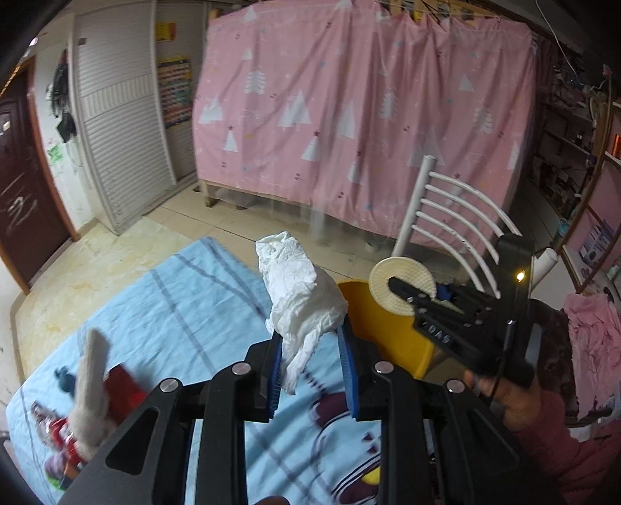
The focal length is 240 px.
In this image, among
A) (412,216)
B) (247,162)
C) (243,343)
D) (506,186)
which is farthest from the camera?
(247,162)

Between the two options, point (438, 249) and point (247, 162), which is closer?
point (438, 249)

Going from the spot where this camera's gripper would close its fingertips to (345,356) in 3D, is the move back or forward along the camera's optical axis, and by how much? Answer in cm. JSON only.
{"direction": "back", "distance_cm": 3.8}

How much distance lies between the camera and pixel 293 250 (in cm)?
13.3

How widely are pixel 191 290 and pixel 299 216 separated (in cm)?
122.7

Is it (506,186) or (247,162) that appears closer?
(506,186)

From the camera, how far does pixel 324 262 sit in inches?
55.05

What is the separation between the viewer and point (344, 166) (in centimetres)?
114.7

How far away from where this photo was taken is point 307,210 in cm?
139.1

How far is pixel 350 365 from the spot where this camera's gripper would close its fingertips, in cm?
5.1

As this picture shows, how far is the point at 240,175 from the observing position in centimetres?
143.6

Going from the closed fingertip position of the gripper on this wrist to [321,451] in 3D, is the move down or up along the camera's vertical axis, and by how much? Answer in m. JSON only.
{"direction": "down", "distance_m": 0.129}

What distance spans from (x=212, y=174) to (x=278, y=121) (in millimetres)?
646

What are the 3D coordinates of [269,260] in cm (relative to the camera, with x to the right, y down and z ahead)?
(-2.4, -0.2, 13.4)

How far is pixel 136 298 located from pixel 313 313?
28.7 centimetres

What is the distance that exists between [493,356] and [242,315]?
25.5 cm

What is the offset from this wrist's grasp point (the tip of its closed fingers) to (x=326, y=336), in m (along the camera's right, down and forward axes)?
(0.016, 0.044, 0.122)

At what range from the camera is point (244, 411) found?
0.210 feet

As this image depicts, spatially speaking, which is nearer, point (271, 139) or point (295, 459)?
point (295, 459)

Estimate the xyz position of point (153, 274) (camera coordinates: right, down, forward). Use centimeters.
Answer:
(-23.1, 1.4, 29.3)

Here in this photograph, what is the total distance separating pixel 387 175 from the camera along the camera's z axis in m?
1.133

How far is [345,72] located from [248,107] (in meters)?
0.616

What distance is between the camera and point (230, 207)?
5.835ft

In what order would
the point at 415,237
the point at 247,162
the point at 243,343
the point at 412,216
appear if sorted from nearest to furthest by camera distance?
the point at 243,343 → the point at 412,216 → the point at 415,237 → the point at 247,162

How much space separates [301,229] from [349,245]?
1.127 ft

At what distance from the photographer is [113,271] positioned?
125.0 cm

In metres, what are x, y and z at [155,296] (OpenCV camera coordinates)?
(-0.208, 0.042, 0.267)
